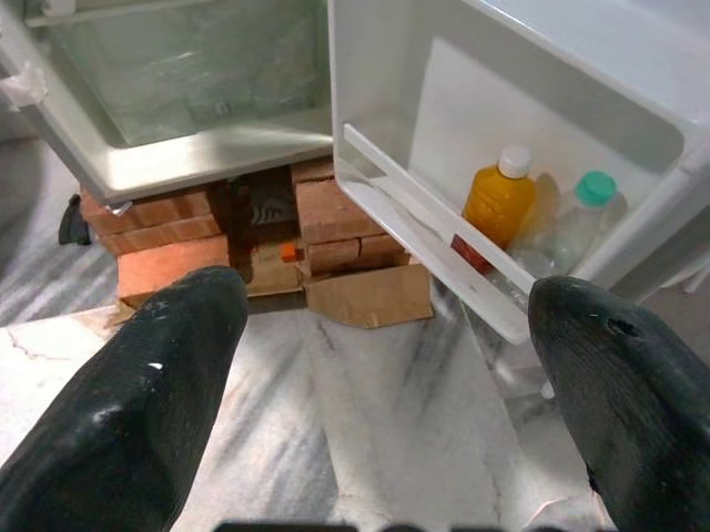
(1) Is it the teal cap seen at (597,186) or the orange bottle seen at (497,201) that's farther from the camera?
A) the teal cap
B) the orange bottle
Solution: B
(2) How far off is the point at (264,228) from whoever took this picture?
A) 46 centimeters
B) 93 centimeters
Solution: B
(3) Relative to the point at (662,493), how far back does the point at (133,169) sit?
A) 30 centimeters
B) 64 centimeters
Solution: B
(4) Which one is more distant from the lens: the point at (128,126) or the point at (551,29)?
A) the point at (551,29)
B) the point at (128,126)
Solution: B
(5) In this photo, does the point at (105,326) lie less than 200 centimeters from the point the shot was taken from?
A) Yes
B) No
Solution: A
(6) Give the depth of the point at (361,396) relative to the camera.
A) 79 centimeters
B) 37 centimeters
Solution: A
